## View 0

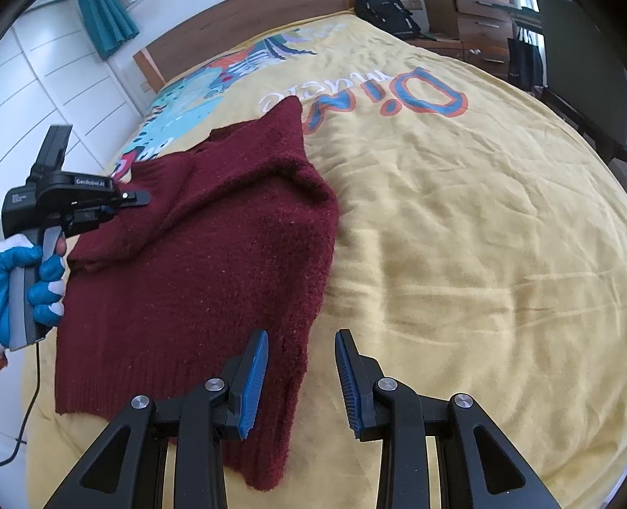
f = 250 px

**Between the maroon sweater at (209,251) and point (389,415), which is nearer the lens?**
Point (389,415).

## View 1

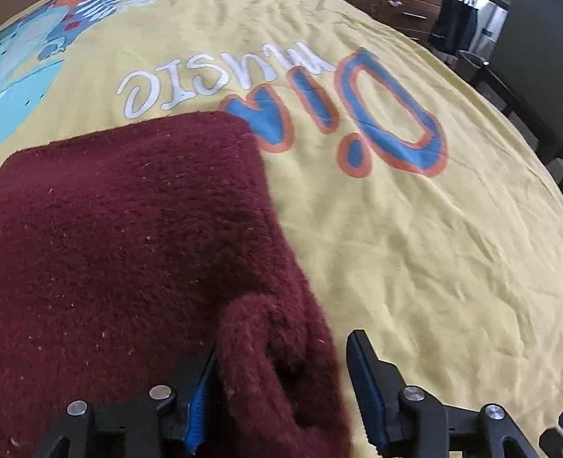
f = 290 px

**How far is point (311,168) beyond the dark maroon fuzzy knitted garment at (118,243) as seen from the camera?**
0.104 m.

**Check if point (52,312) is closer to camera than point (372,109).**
Yes.

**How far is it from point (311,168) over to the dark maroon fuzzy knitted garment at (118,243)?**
0.161 m.

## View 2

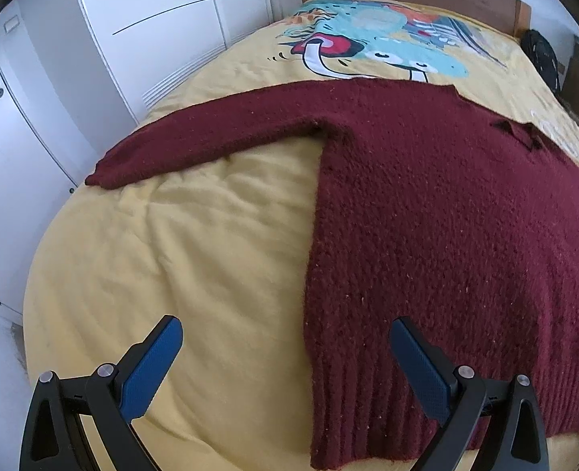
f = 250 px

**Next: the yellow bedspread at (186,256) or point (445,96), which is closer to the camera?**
The yellow bedspread at (186,256).

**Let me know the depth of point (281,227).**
0.204 m.

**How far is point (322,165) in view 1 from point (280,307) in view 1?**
0.161 m.

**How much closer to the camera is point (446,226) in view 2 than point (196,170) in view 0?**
0.134 m.

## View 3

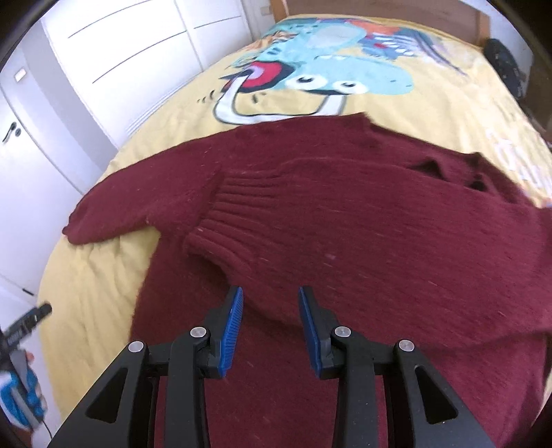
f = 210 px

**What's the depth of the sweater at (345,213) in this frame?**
0.166 m.

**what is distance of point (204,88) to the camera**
0.461 m.

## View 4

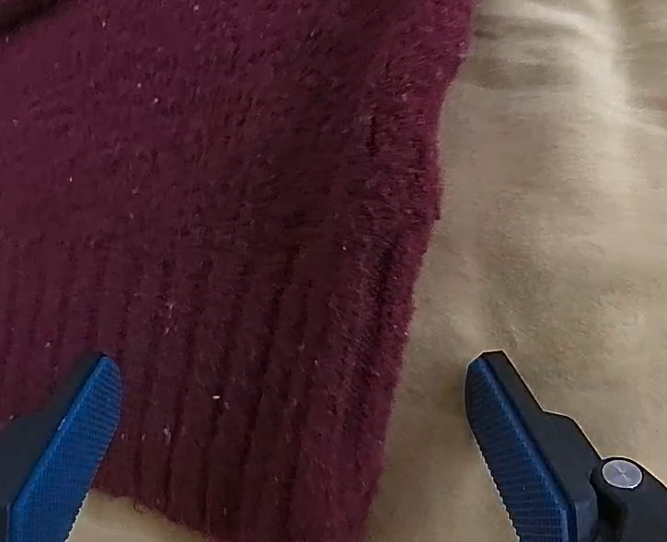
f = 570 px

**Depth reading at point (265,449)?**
0.123 m.

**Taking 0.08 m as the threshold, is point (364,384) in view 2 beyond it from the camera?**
Yes.

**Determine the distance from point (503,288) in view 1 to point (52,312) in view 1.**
0.323 m.

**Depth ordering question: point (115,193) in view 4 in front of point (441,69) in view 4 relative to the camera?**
No.

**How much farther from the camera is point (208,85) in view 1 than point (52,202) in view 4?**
0.126 m.

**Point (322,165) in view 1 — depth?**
0.241 m.

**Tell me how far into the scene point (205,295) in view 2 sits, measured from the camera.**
0.187 m.

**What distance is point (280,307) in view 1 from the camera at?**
0.108 m.

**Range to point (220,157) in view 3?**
0.236 m.

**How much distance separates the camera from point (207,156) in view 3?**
0.244 m.

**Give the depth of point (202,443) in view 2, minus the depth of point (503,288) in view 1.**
-0.068 m.

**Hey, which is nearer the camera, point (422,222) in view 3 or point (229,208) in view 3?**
Point (422,222) in view 3.

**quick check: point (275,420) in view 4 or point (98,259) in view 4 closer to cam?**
Point (275,420) in view 4.

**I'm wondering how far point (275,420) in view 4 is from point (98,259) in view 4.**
0.078 m.

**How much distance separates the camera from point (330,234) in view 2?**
0.178 m.

